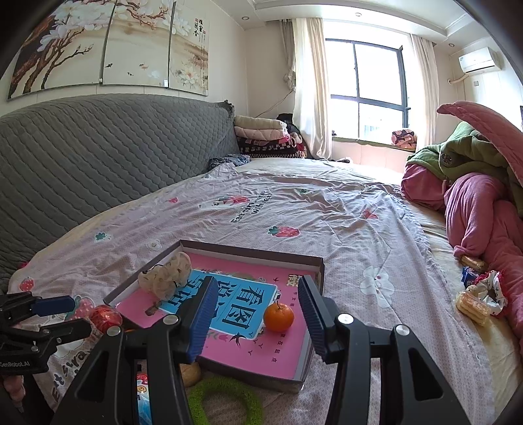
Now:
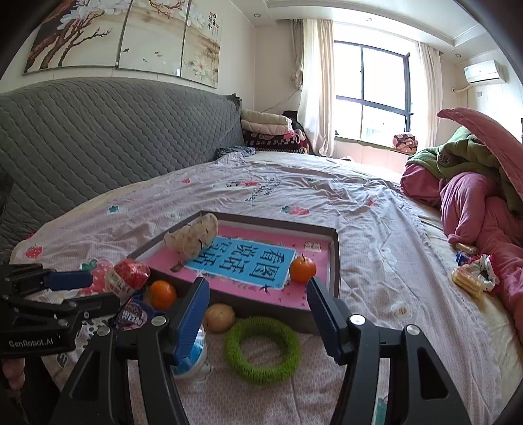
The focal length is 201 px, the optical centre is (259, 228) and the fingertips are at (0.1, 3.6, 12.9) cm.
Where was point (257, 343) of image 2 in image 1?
[221, 401]
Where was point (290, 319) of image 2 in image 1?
[256, 378]
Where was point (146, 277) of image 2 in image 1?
[118, 324]
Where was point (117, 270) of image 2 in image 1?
[91, 318]
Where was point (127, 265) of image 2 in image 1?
[99, 314]
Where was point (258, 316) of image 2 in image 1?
[221, 378]
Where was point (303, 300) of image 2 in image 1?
[276, 353]
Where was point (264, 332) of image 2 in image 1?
[227, 392]
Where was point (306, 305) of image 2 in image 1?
[278, 359]
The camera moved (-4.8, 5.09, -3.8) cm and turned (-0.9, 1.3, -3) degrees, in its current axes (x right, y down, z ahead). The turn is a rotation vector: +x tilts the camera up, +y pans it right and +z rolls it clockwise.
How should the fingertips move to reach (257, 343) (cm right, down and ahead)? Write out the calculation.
Same point in image 1: (221, 401)
Lens distortion: too large to triangulate
Estimated depth ≈ 18.6 cm
Right of the camera ≈ -0.3 cm
Down from the camera ≈ 12.0 cm
From the fingertips = (right, down, depth) − fingertips = (-0.3, 12.0, 18.6) − (0.1, 3.6, 12.9) = (-0.4, 8.4, 5.7) cm
If I closed now, would that point be between the fingertips? no
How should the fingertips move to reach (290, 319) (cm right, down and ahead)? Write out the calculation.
Same point in image 1: (256, 378)
Lens distortion: too large to triangulate
Estimated depth ≈ 19.7 cm
Right of the camera ≈ 3.2 cm
Down from the camera ≈ 9.6 cm
From the fingertips = (right, down, depth) − fingertips = (3.2, 9.6, 19.7) − (0.1, 3.6, 12.9) = (3.1, 6.0, 6.8) cm
If I closed now, would that point be between the fingertips? no
